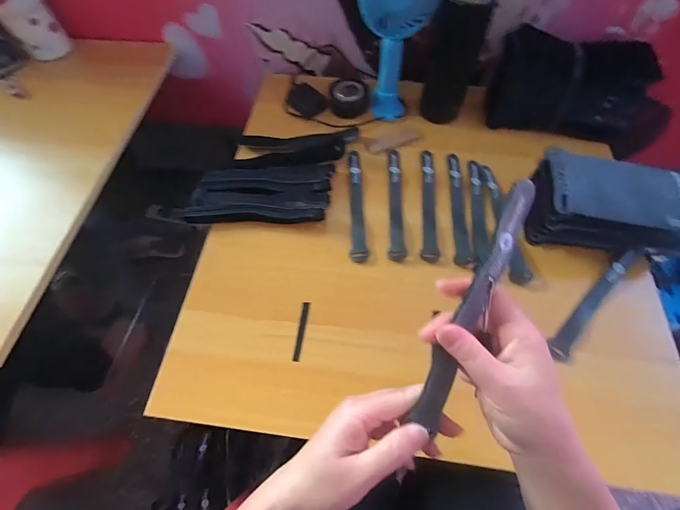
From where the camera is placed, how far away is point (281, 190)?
0.487 meters

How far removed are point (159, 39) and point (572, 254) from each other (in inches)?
38.00

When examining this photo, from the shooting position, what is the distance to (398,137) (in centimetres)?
57.5

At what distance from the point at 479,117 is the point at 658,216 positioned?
32.0 cm

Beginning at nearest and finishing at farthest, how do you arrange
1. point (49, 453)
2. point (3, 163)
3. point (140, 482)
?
point (49, 453)
point (140, 482)
point (3, 163)

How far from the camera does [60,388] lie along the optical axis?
647 mm

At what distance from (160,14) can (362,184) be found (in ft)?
2.215

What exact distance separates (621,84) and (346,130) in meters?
0.447

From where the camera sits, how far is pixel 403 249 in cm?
45.4

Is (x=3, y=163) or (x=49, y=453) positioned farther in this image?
(x=3, y=163)

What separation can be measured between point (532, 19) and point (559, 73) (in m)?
0.130

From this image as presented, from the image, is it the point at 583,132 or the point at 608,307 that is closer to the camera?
the point at 608,307

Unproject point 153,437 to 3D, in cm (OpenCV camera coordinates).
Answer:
(-45.1, 44.1, 79.4)

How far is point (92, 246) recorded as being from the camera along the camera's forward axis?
727 mm

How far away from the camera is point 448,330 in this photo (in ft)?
0.723

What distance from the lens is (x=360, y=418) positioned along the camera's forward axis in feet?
0.760

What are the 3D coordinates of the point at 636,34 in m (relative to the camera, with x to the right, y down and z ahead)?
(0.522, -0.388, 0.579)

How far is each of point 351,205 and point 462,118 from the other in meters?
0.304

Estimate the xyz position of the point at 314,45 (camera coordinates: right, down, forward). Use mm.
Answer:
(-50, -416, 655)

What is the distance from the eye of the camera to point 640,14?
56.7 cm

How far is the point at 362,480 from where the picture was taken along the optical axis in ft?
0.712

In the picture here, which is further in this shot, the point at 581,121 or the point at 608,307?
the point at 581,121

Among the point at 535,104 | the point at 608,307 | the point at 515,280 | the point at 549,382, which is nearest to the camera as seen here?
the point at 549,382
